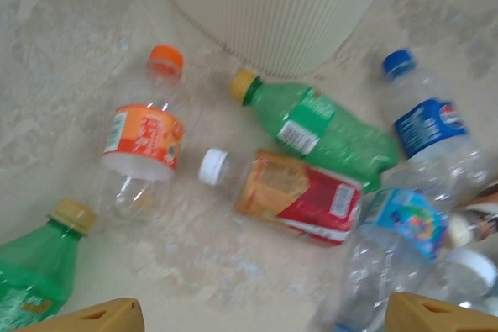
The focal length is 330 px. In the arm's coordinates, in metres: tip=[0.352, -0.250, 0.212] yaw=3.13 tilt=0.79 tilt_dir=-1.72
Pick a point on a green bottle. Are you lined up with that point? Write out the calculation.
Green bottle: pixel (318, 132)
Going straight down, the gripper lands at: (229, 302)
Error right in the image ≈ 0.066 m
Error up in the image ≈ 0.135 m
Image right, in the arm's axes = (cos(yaw), sin(yaw)) = (cos(3.13), sin(3.13)) = (-1.000, 0.012)
Image up, in the arm's axes = (-sin(yaw), cos(yaw)) = (-0.012, -1.000)
Move = error right × image right + error up × image up = 0.066 × (-1.000, 0.012) + 0.135 × (-0.012, -1.000) = (-0.068, -0.134) m
New position = tip + move = (0.352, -0.250) + (-0.068, -0.134) = (0.284, -0.384) m
Length of the move = √((-0.068)² + (-0.134)²) = 0.150 m
Lined up (within 0.02 m)? 0.150 ≥ 0.02, so no
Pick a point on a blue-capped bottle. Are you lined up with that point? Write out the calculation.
Blue-capped bottle: pixel (417, 105)
Going straight down, the gripper lands at: (229, 302)
Error right in the image ≈ 0.170 m
Error up in the image ≈ 0.178 m
Image right, in the arm's axes = (cos(yaw), sin(yaw)) = (cos(3.13), sin(3.13)) = (-1.000, 0.012)
Image up, in the arm's axes = (-sin(yaw), cos(yaw)) = (-0.012, -1.000)
Move = error right × image right + error up × image up = 0.170 × (-1.000, 0.012) + 0.178 × (-0.012, -1.000) = (-0.172, -0.176) m
New position = tip + move = (0.352, -0.250) + (-0.172, -0.176) = (0.180, -0.426) m
Length of the move = √((-0.172)² + (-0.176)²) = 0.246 m
Lined up (within 0.02 m)? 0.246 ≥ 0.02, so no
